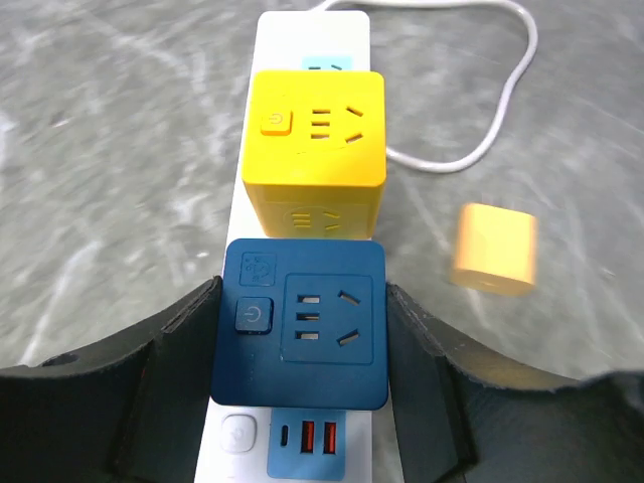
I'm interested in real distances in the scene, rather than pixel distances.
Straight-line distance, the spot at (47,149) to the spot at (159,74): 9.8 centimeters.
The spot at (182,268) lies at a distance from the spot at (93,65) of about 19.6 centimeters.
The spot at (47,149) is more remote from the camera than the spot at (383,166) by 12.0 centimeters.
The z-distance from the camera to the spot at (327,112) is 16.9 centimeters.
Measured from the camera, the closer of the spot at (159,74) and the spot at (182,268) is the spot at (182,268).
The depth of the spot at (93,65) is 31.0 centimeters.
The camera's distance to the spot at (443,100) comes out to 28.9 centimeters.
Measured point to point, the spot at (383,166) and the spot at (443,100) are 16.5 centimeters apart.
